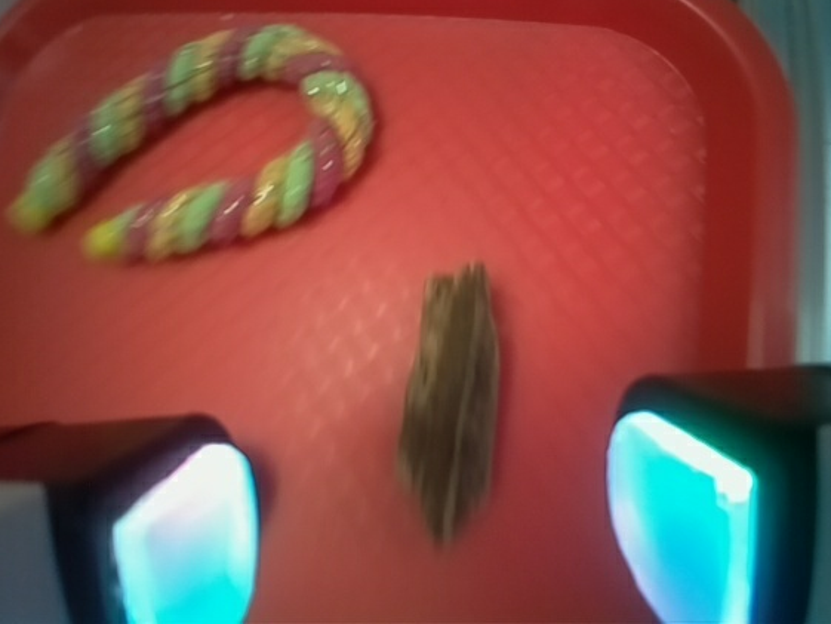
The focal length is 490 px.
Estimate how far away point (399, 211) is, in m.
0.151
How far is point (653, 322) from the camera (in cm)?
13.4
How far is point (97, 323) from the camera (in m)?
0.156
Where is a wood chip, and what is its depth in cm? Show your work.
Position in the image: (451, 421)
Edges: (434, 539), (470, 265)
Apparent span = √((470 - 434)² + (539 - 265)²) = 276 px
Actual span ≈ 7.2 cm
Distance from the camera = focal length × actual span / apparent span = 490 × 7.2 / 276 = 12.8 cm
